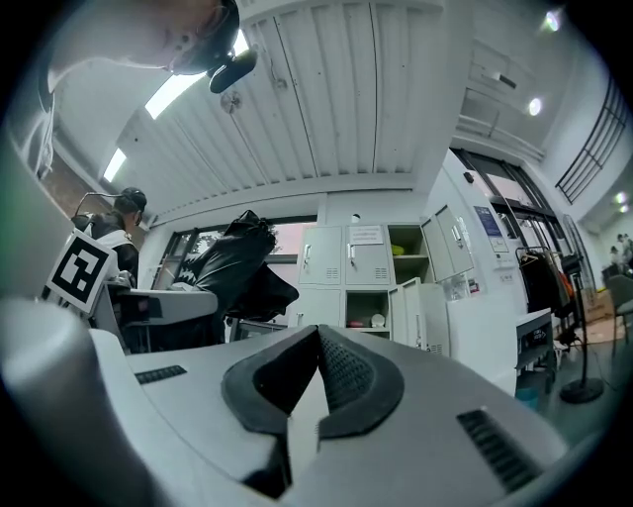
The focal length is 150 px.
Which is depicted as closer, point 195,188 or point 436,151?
point 436,151

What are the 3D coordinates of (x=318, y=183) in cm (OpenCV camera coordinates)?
(-0.1, -89.5, 187.4)

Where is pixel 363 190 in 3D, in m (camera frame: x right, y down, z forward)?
(0.578, -0.792, 1.826)

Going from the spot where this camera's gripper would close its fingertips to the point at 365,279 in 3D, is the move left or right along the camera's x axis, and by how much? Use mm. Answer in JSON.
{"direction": "right", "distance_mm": 278}

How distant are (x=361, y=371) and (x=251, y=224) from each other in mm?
224

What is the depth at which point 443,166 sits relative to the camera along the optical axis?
5.995 ft

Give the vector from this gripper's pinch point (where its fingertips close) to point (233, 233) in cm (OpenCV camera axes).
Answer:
(-11.9, -8.0, 9.7)

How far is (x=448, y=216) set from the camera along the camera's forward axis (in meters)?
0.71

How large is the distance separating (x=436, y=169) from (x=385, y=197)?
70.0 centimetres

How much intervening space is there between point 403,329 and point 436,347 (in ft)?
0.90

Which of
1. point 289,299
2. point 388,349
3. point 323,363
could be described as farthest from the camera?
point 289,299

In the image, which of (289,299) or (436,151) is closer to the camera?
(289,299)

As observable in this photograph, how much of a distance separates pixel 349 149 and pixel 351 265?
4.659ft

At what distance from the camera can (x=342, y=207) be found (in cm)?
175.6

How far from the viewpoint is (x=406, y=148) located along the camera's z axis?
137.8 centimetres

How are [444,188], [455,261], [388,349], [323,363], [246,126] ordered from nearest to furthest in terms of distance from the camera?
[388,349] < [323,363] < [455,261] < [246,126] < [444,188]

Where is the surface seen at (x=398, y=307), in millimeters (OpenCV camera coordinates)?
(402, 285, 683)

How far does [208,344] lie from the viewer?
0.435 feet

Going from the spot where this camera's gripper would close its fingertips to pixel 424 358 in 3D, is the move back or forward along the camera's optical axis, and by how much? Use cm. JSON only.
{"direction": "back", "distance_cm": 5.3}

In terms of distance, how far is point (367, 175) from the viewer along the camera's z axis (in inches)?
69.52

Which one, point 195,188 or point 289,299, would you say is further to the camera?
point 195,188

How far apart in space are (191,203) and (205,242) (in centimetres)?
86.8

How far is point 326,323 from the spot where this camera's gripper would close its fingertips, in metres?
0.75

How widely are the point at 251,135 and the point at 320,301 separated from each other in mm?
1880

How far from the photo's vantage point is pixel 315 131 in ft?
4.43

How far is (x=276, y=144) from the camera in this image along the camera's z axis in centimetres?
149.1

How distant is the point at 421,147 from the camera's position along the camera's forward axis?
4.108 feet
